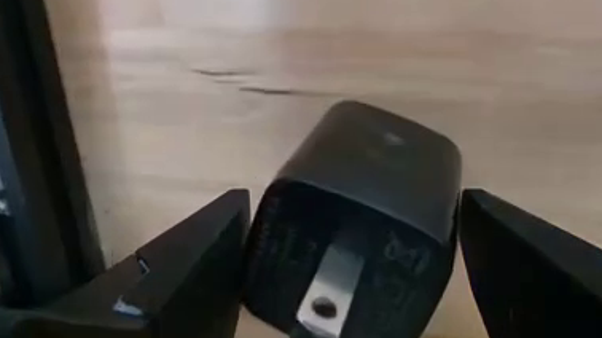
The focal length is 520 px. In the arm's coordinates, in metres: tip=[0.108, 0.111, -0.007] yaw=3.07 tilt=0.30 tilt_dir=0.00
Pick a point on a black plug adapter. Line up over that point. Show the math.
Black plug adapter: at (352, 236)
Spot straight below the gripper: (366, 217)
Offset right in the image ~ 0.002 m
Offset up in the image ~ 0.010 m (measured parallel to the ground, though from here the point appears below the landing spot)
Image right, in the arm's axes = (cos(yaw), sin(yaw)) = (cos(3.07), sin(3.07)) = (-0.997, 0.072)
Image up, in the arm's axes = (-sin(yaw), cos(yaw)) = (-0.072, -0.997)
Move = offset right * image right + offset up * image up = 0.002 * (-0.997, 0.072) + 0.010 * (-0.072, -0.997) = (-0.003, -0.010) m
Goal = tip + move = (0.108, 0.111) + (-0.003, -0.010) = (0.105, 0.101) m
Distance to move = sqrt((-0.003)**2 + (-0.010)**2) = 0.010 m
Already lined up (within 0.02 m)? 0.010 < 0.02, so yes
